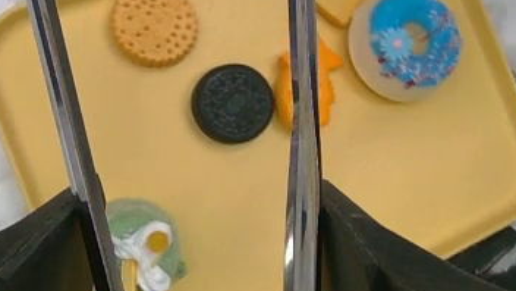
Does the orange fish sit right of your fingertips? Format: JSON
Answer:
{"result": true}
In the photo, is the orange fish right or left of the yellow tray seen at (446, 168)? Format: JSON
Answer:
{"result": "left"}
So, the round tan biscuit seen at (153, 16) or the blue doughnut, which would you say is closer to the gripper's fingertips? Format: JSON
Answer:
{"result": "round tan biscuit"}
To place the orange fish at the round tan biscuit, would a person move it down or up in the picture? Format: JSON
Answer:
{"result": "up"}
